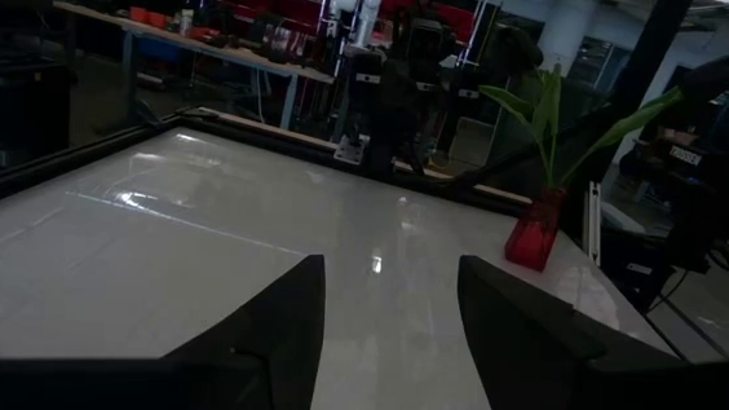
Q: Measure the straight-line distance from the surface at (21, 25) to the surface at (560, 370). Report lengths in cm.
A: 416.0 centimeters
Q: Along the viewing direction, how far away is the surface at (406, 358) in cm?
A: 35.2 centimeters
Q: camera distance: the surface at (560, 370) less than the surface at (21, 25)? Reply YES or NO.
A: YES
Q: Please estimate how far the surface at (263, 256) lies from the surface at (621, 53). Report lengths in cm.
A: 537.6 centimeters
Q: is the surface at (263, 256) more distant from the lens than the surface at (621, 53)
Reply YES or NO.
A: NO
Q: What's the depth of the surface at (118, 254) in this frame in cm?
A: 37.3 centimeters
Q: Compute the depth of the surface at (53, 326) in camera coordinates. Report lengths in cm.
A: 28.2 centimeters
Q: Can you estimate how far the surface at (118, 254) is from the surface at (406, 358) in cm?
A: 27.3 centimeters
